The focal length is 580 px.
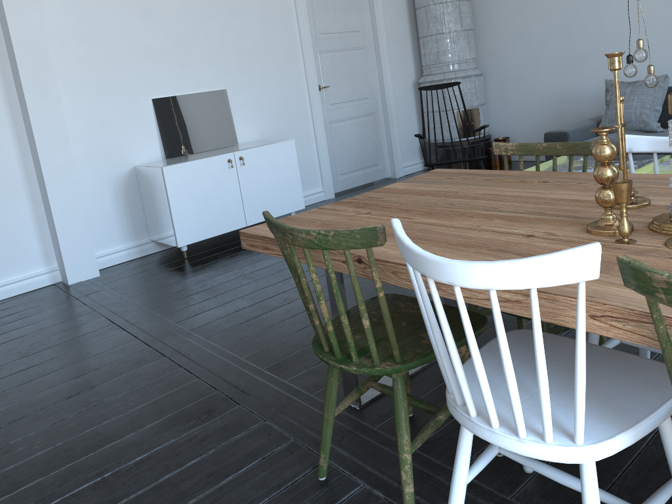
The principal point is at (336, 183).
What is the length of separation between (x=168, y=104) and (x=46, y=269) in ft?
5.19

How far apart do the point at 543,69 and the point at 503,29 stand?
2.11 feet

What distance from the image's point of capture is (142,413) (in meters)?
2.26

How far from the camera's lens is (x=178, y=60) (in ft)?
15.9

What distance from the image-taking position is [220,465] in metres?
1.86

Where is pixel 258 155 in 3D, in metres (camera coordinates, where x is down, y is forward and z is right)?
(-0.23, 4.73, -0.63)

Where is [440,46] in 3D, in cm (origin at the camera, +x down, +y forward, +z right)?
(-147, 625, 113)

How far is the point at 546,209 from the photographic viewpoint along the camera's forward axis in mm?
1637

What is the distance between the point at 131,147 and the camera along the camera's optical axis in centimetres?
462

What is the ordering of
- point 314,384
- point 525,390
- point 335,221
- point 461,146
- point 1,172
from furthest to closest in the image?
point 461,146 > point 1,172 > point 314,384 > point 335,221 > point 525,390

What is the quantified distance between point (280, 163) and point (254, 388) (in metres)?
2.75

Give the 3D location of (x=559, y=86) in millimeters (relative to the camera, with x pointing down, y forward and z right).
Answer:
(-992, 5962, 2305)

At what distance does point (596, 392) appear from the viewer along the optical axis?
1.20m

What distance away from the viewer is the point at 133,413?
226 centimetres

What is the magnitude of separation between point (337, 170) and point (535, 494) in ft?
15.3

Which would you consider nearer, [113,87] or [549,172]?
[549,172]

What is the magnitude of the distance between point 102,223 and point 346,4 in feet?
10.8

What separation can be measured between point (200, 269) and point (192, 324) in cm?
104

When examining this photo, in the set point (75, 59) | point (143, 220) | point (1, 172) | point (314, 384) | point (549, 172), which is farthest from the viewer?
point (143, 220)

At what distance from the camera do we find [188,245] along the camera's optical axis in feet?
15.9

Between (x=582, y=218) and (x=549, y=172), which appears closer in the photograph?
(x=582, y=218)

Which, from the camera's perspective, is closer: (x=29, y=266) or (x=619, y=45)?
(x=29, y=266)

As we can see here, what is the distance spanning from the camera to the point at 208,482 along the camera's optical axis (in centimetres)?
179
